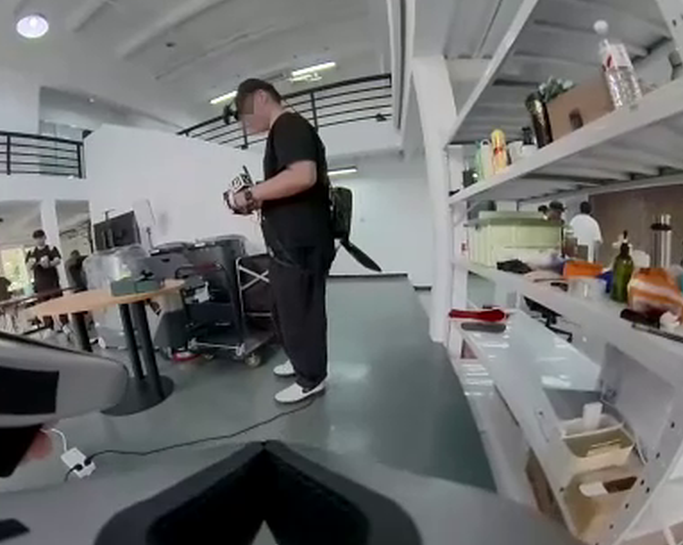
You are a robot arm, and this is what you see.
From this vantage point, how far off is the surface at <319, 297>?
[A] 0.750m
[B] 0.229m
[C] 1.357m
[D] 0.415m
[C] 1.357m
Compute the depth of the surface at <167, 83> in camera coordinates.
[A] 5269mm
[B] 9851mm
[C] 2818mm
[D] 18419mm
[A] 5269mm
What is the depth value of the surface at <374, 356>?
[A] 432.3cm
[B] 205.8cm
[B] 205.8cm
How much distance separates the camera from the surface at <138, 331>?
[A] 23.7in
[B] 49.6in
[B] 49.6in
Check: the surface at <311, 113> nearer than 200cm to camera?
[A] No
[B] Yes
[A] No
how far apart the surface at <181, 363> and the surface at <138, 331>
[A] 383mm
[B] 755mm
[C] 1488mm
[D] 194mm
[B] 755mm
